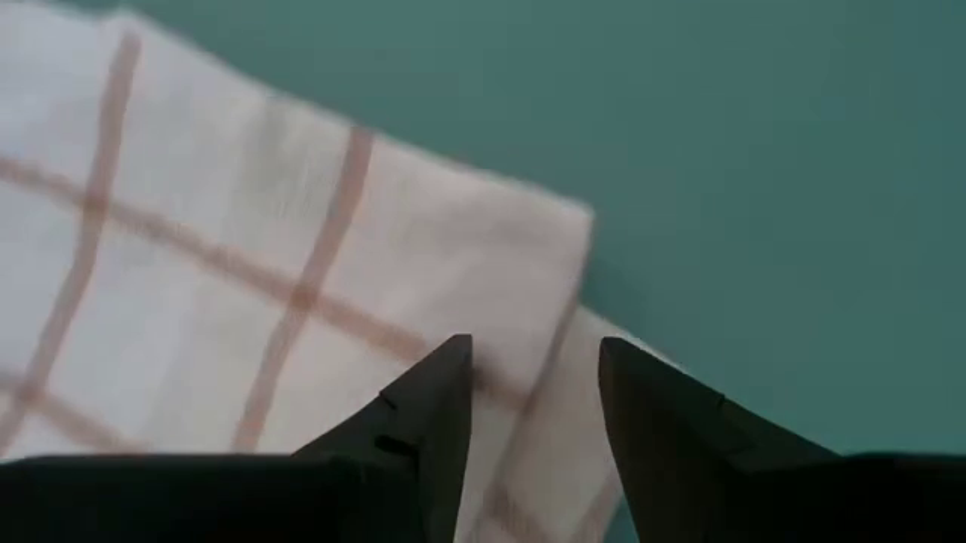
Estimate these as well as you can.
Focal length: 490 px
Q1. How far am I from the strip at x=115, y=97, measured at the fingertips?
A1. 5.7 in

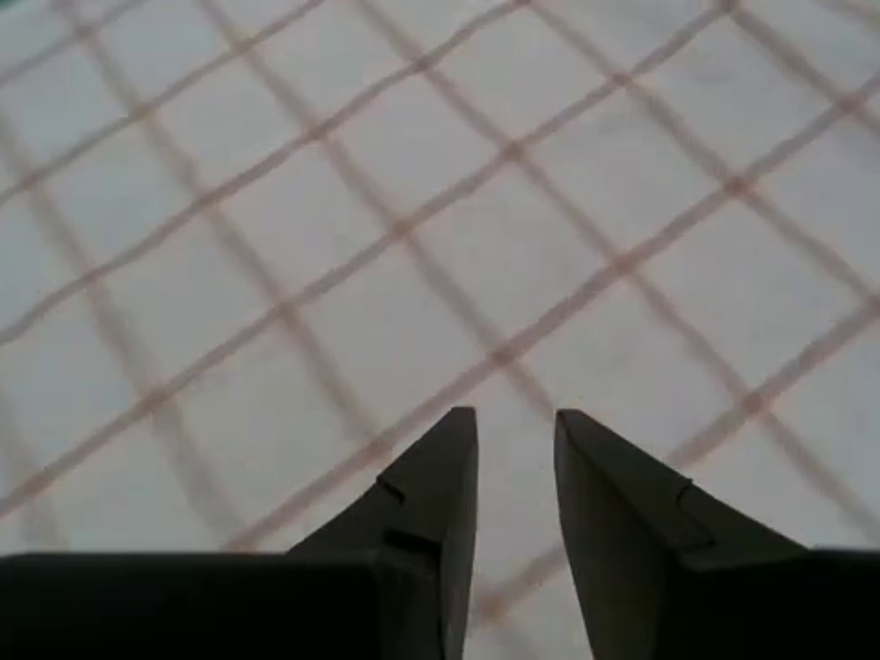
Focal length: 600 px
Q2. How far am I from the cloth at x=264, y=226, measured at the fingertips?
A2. 7.4 in

